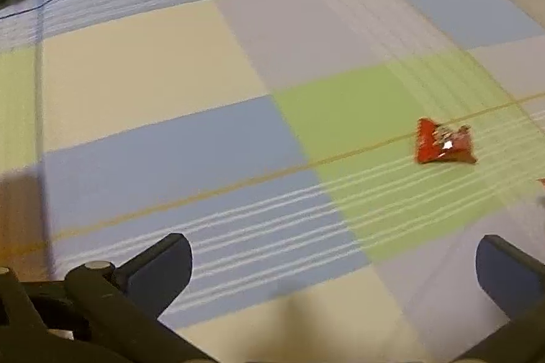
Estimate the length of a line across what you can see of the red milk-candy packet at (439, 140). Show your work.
Actual size ≈ 3.8 cm
Edge pixels: (416, 140), (471, 140)
Apparent size = 471 - 416 = 55 px
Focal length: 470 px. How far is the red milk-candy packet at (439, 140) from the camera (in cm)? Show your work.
Distance from the camera = focal length × actual size / apparent size = 470 × 3.8 / 55 = 32.5 cm
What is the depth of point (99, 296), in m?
0.080
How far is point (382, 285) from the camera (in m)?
0.238
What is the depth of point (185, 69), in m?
0.345
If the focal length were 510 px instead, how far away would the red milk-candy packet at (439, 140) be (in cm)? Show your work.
Distance from the camera = focal length × actual size / apparent size = 510 × 3.8 / 55 = 35.2 cm
